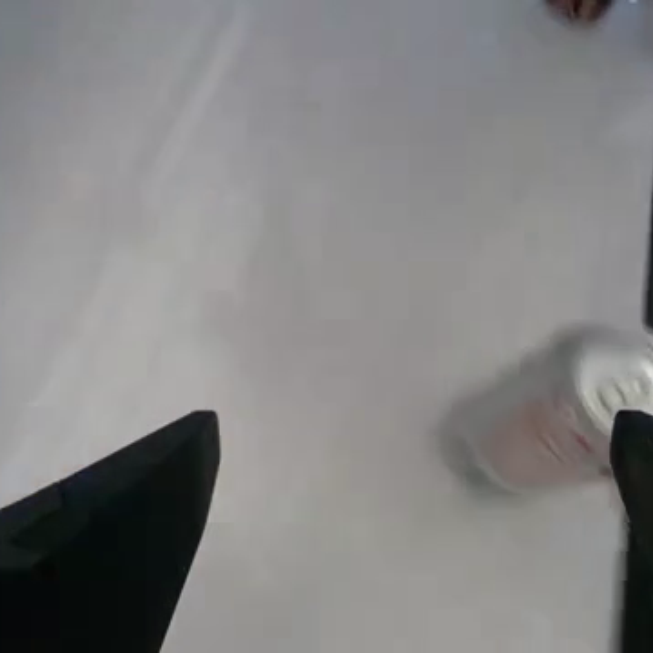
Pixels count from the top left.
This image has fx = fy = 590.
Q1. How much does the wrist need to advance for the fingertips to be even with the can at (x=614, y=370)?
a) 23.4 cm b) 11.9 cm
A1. b)

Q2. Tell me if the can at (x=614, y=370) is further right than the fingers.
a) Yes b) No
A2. a)

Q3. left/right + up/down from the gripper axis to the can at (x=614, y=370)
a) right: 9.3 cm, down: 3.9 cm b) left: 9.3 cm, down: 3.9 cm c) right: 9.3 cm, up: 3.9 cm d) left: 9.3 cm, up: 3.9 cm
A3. a)

